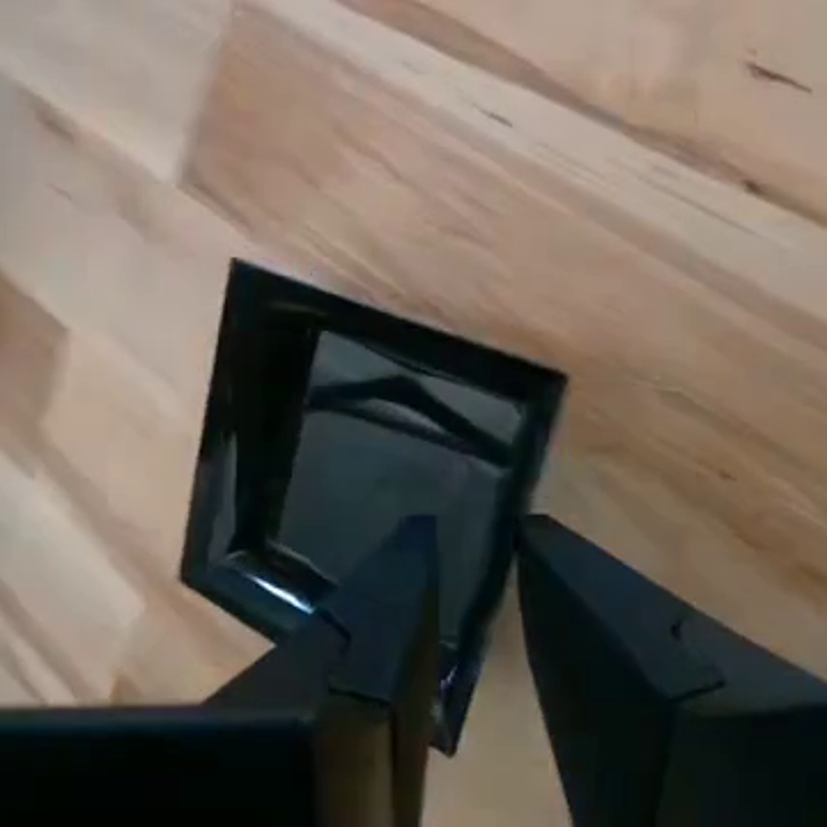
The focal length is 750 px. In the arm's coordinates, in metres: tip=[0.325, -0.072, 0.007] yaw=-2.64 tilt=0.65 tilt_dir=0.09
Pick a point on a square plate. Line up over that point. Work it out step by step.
Square plate: at (366, 518)
Going straight down, the gripper lands at: (531, 521)
Error right in the image: about -0.027 m
Error up in the image: about -0.002 m
Image right, in the arm's axes = (cos(yaw), sin(yaw)) = (cos(-2.64), sin(-2.64)) = (-0.877, -0.481)
Image up, in the arm's axes = (-sin(yaw), cos(yaw)) = (0.481, -0.877)
Move = error right * image right + error up * image up = -0.027 * (-0.877, -0.481) + (-0.002) * (0.481, -0.877) = (0.023, 0.015) m
New position = tip + move = (0.325, -0.072) + (0.023, 0.015) = (0.348, -0.057) m
Distance to move = sqrt(0.023^2 + 0.015^2) = 0.027 m
Lined up already (within 0.02 m)? 0.027 >= 0.02, so no
